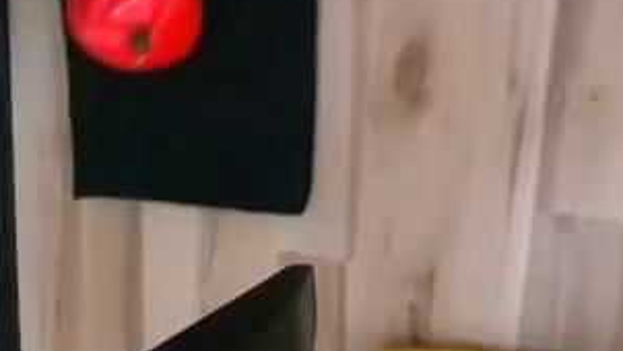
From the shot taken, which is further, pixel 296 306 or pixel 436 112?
pixel 436 112

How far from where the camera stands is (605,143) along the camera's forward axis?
0.924ft

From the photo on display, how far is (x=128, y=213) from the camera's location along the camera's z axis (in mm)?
404

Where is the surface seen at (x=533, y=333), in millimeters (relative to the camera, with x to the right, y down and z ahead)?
(106, 76, 308)

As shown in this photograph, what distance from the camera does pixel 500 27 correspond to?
29.6cm

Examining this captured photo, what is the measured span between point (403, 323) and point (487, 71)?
13.3 cm

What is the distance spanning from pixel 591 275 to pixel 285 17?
19.2 cm

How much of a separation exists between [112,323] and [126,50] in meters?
0.177

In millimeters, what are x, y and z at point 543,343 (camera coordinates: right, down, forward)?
(111, 81, 306)

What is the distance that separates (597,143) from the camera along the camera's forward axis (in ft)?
0.929

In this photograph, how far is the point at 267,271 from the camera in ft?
1.212

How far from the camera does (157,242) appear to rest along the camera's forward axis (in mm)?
399

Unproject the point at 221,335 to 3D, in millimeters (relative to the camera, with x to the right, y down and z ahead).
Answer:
(-10, 19, 81)

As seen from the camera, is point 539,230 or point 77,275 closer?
point 539,230

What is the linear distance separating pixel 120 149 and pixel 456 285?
19.1 centimetres

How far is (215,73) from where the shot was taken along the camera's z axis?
35.3 centimetres

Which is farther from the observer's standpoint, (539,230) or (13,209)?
(13,209)

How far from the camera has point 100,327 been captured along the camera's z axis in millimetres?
426

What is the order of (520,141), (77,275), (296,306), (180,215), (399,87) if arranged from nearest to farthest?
1. (296,306)
2. (520,141)
3. (399,87)
4. (180,215)
5. (77,275)

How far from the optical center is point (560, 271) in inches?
11.74

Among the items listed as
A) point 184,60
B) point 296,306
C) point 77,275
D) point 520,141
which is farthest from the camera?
point 77,275

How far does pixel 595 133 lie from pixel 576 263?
61 millimetres

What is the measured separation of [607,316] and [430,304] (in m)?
0.086
